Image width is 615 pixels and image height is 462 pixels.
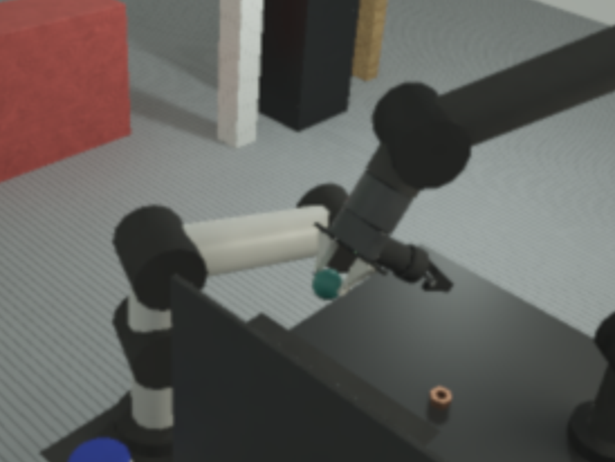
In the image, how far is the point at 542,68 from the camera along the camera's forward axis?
0.978 meters

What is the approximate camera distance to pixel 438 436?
54.07 inches

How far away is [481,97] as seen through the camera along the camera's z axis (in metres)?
0.990

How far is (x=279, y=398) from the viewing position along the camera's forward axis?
0.856 meters

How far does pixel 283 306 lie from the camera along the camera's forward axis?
2.822m

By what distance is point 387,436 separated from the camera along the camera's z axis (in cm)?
76.1

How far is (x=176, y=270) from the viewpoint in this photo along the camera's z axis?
44.11 inches

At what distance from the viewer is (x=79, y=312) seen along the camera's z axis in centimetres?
272.1

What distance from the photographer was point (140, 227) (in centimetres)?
114.3
